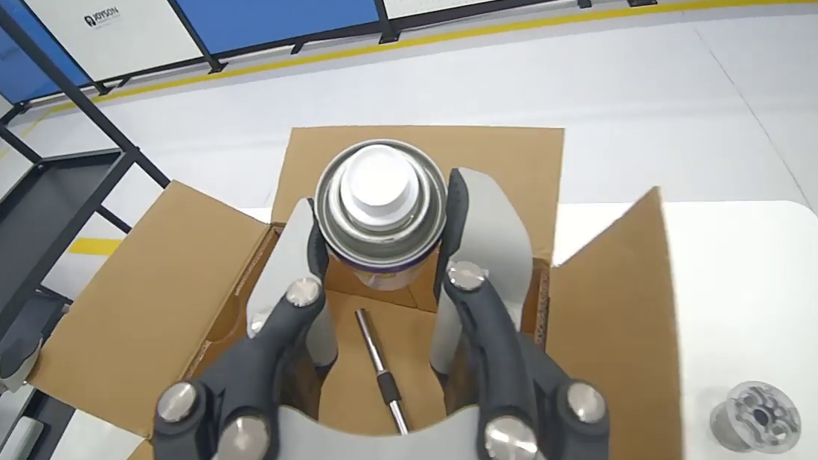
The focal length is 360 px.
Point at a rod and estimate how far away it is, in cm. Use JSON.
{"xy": [379, 368], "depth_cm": 42.2}
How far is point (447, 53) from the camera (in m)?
2.080
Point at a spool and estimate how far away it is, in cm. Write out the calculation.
Pixel: (756, 416)
Endpoints: (754, 450), (757, 382)
Size in the image = sqrt((757 - 754)^2 + (450 - 382)^2) = 68 px
Physical size: about 5.4 cm
Depth = focal length * physical size / size in the image = 360 * 5.4 / 68 = 28.6 cm
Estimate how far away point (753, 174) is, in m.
1.136
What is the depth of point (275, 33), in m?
2.578
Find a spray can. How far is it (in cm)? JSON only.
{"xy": [382, 206], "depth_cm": 10.1}
